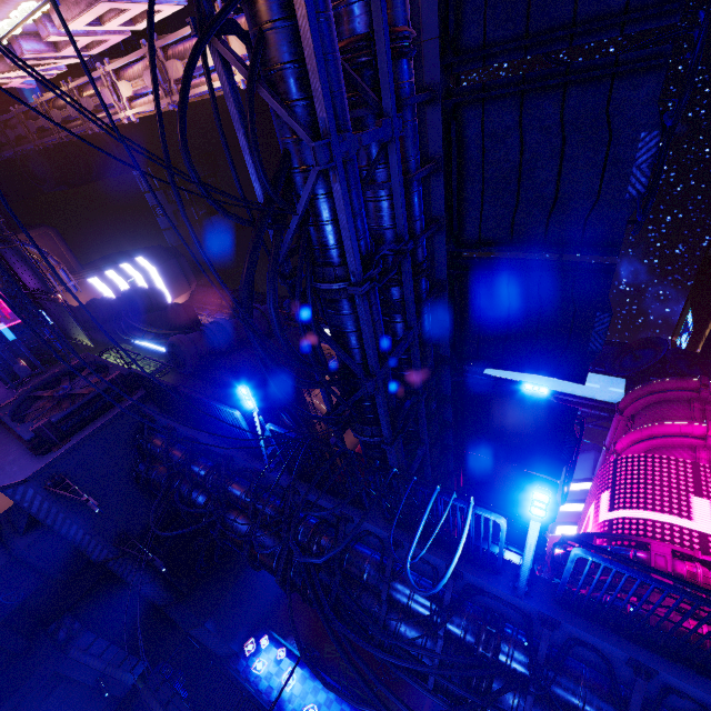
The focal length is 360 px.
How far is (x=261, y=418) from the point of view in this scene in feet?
34.5

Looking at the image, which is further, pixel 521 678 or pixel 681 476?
pixel 681 476

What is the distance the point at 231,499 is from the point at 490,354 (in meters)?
10.4

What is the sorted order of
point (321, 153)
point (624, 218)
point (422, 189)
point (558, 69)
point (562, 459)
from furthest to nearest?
point (562, 459)
point (422, 189)
point (624, 218)
point (558, 69)
point (321, 153)

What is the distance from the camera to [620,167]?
25.9ft

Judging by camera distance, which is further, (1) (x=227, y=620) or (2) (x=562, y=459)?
(1) (x=227, y=620)

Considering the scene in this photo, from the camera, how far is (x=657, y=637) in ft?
21.7

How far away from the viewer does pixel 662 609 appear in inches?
559

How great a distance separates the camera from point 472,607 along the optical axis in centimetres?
848

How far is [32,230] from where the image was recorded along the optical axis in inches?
1977

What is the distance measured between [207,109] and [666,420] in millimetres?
88373

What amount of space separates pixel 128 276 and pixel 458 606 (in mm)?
62540

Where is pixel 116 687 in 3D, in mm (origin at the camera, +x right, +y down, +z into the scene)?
(-11575, 16033, 17188)

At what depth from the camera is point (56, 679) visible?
14.9 meters

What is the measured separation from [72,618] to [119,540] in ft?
15.8

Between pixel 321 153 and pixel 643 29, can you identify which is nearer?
pixel 321 153

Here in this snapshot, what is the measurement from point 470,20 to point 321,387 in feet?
28.7

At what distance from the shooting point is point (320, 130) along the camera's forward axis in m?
5.72

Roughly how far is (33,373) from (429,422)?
111 feet

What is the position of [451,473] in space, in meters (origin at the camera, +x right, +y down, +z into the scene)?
(4.60, 5.67, 17.03)

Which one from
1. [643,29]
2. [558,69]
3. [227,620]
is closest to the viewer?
[643,29]

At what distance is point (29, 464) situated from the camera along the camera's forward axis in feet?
42.6

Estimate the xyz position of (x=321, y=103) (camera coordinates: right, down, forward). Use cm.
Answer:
(-52, -387, 546)
